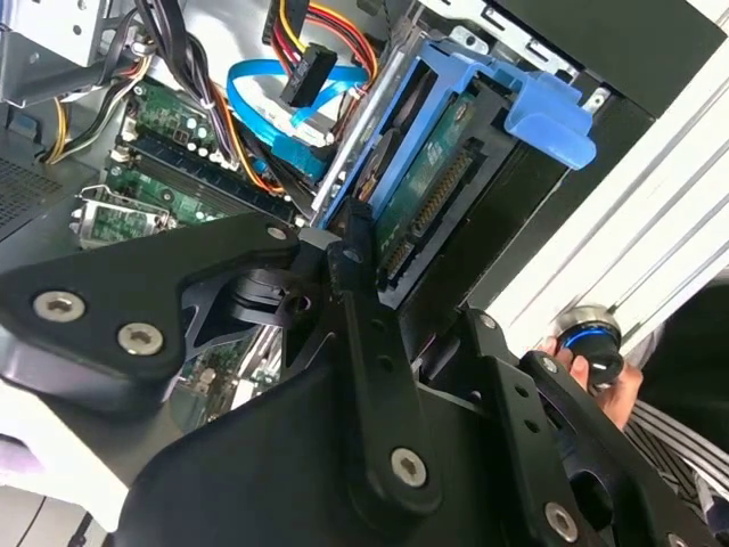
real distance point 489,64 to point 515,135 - 3.4 centimetres
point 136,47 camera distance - 28.6 centimetres
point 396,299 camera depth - 12.5 centimetres
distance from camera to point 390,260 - 12.5 centimetres
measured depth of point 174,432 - 6.7 centimetres
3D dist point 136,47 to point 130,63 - 1.6 centimetres
